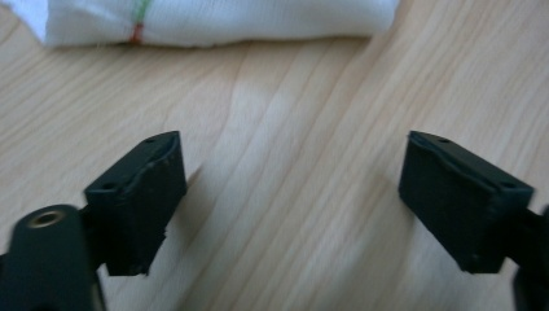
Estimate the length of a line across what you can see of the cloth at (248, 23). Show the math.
Physical span ~ 16.6 cm
Edge pixels: (27, 23), (390, 23)
Apparent span = 390 - 27 = 363 px
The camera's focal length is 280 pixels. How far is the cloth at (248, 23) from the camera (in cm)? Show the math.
Depth = focal length * physical span / apparent span = 280 * 16.6 / 363 = 12.8 cm
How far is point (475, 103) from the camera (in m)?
0.117
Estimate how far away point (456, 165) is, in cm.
7.1
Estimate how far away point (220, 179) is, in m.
0.102
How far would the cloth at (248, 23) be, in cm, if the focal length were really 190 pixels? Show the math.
Depth = focal length * physical span / apparent span = 190 * 16.6 / 363 = 8.7 cm
